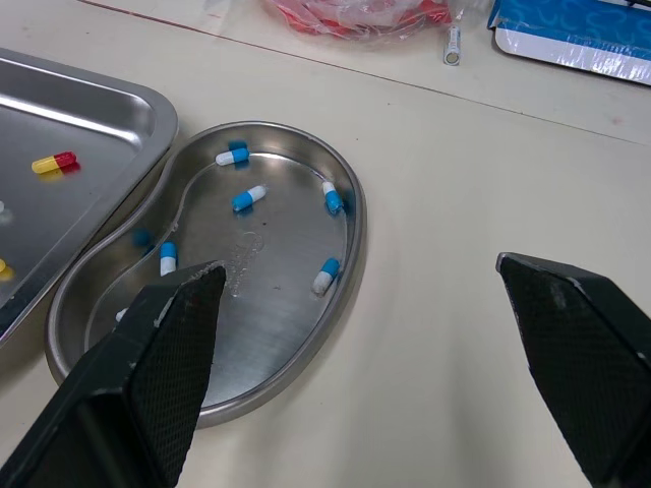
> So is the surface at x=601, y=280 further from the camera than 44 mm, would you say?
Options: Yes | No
Yes
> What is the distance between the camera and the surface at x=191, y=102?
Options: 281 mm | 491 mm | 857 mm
281 mm
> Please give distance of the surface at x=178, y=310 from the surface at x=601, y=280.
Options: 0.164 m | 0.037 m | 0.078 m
0.078 m
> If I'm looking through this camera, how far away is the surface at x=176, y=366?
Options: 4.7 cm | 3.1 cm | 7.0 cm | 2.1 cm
7.0 cm
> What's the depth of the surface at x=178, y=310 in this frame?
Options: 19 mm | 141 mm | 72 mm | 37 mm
72 mm
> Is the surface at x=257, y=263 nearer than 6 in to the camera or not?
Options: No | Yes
No
